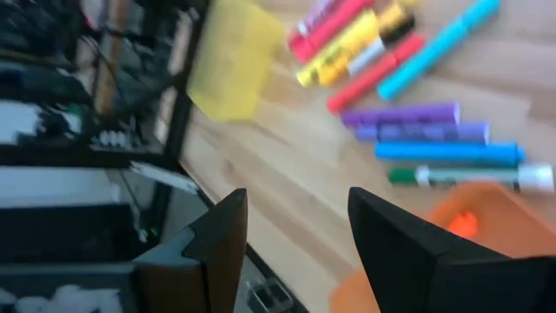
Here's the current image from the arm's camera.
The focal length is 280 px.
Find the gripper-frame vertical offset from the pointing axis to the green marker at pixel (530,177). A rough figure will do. The gripper should go 3 cm down.
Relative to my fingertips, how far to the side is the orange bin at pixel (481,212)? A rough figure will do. From here, 16 cm to the right.
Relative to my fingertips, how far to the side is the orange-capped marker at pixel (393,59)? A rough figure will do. From here, 11 cm to the right.
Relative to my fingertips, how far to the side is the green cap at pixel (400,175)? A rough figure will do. From here, 11 cm to the right.
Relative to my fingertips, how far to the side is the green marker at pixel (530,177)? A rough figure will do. From here, 18 cm to the right.
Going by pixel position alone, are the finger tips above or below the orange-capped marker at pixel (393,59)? In the image, the finger tips are below the orange-capped marker at pixel (393,59).
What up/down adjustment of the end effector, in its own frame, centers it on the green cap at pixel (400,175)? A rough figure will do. It's 6 cm down in the gripper's frame.
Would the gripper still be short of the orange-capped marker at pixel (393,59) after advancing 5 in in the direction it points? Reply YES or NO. YES
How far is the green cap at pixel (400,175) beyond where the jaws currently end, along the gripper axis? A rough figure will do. Still 16 cm.
